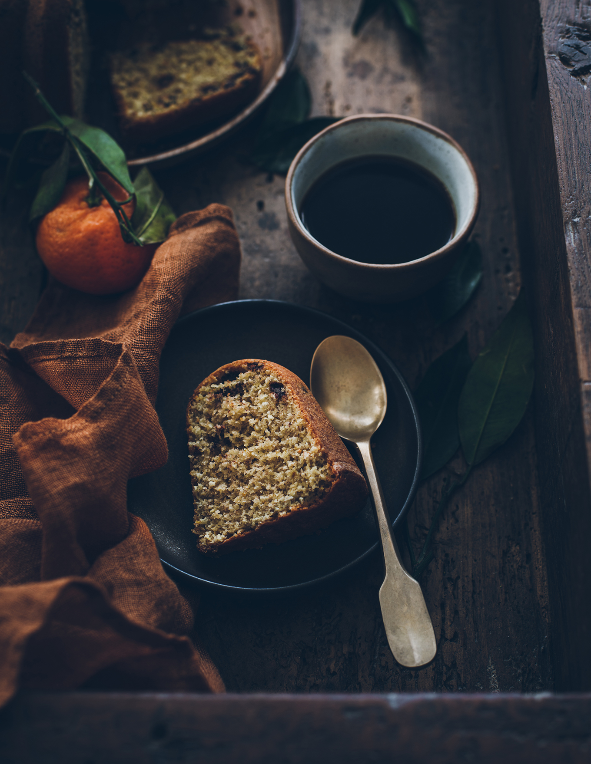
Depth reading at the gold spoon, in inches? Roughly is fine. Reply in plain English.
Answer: By my estimate, the gold spoon is 15 inches from the camera.
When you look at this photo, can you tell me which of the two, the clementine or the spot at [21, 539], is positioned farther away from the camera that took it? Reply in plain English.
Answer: Measured from the camera, the farther of the clementine and the spot at [21, 539] is the clementine.
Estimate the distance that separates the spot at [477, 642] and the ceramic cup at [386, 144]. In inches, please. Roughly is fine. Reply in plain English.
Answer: In the real scene, the spot at [477, 642] and the ceramic cup at [386, 144] are separated by 10 inches, point to point.
